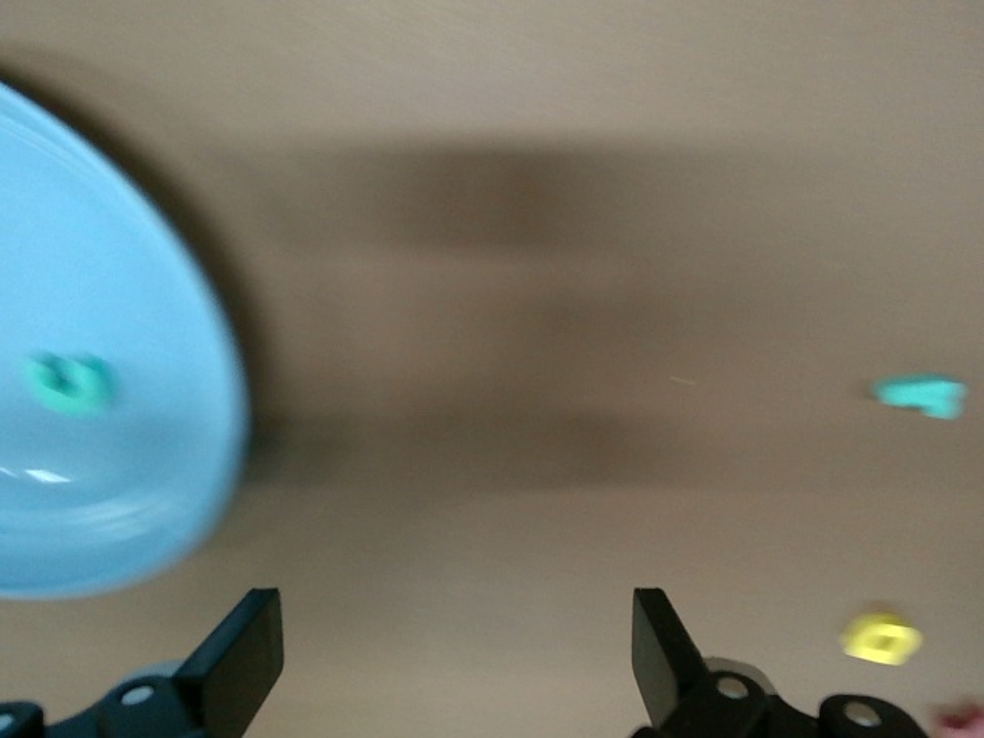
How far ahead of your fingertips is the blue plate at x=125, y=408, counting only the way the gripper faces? Looks like 60 mm.
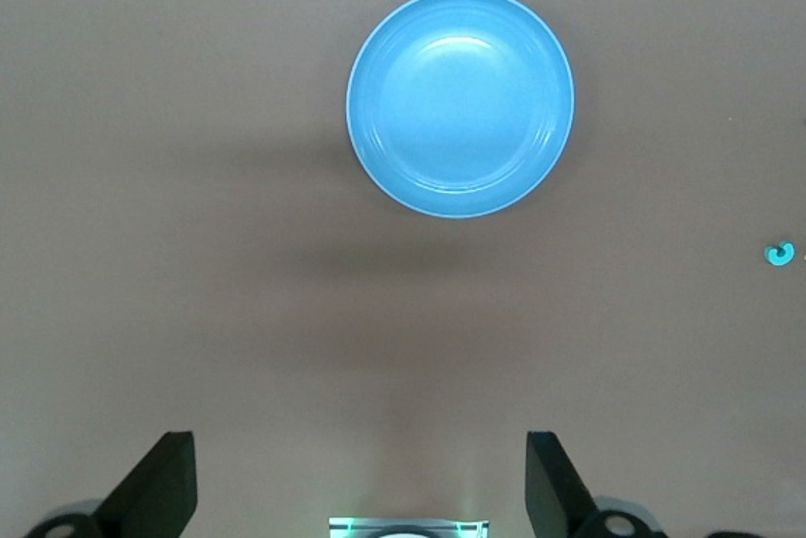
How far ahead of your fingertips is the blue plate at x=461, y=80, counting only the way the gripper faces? Looks like 348 mm.
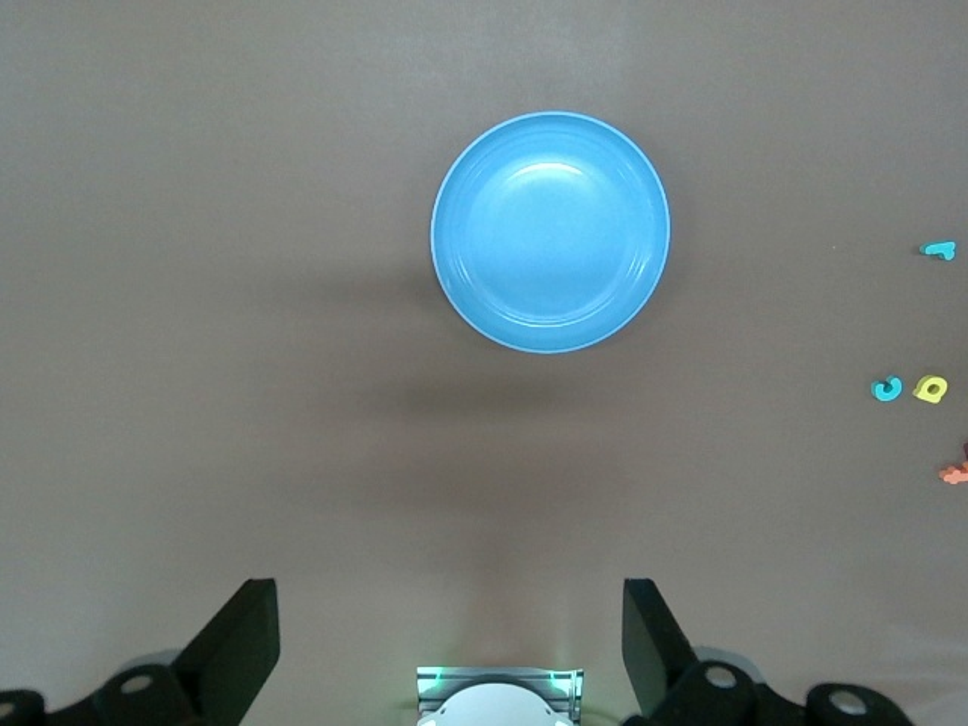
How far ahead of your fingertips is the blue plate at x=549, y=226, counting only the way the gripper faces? Looks like 348 mm.
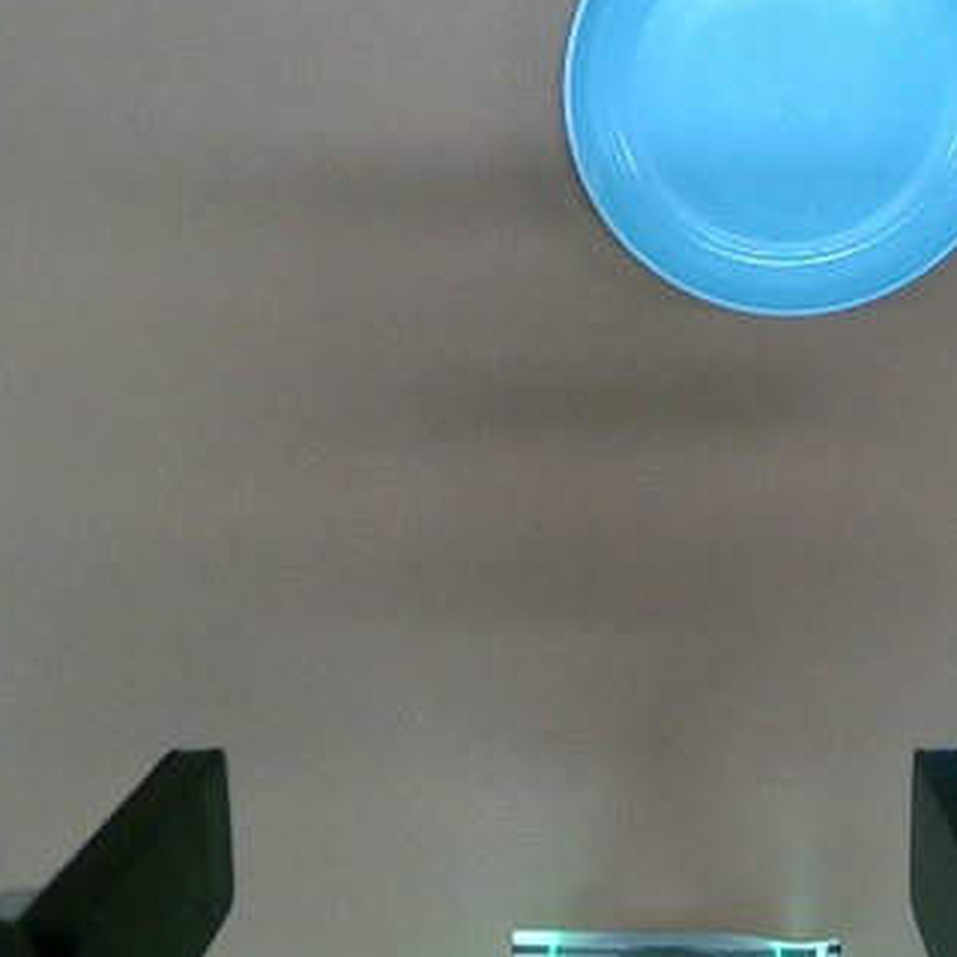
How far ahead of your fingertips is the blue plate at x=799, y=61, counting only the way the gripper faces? Looks like 356 mm.
